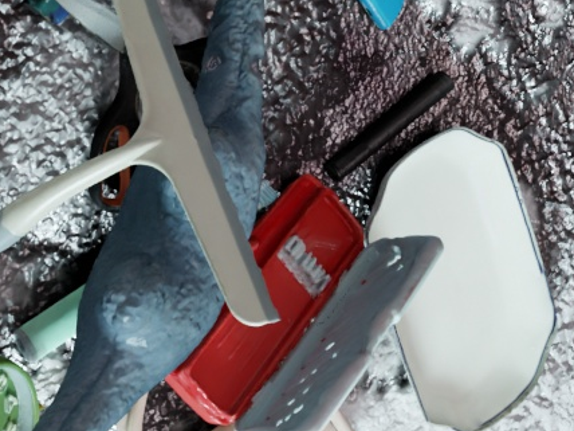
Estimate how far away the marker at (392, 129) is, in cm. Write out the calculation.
Edge pixels: (326, 176), (449, 75)
True size parallel to the image plane ≈ 12.6 cm
Apparent size = √((449 − 326)² + (176 − 75)²) = 159 px
Focal length ≈ 1230 px
Depth = focal length × true size ÷ apparent size = 1230 × 12.6 ÷ 159 = 97.5 cm
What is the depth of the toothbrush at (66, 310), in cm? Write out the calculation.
Edge pixels: (18, 352), (269, 185)
True size parallel to the image plane ≈ 21.7 cm
Apparent size = √((269 − 18)² + (352 − 185)²) = 301 px
Depth = focal length × true size ÷ apparent size = 1230 × 21.7 ÷ 301 = 88.7 cm
